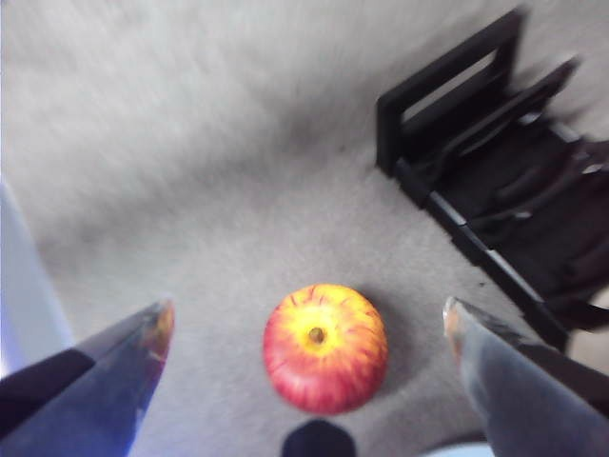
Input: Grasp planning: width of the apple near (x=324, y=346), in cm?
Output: 6.6 centimeters
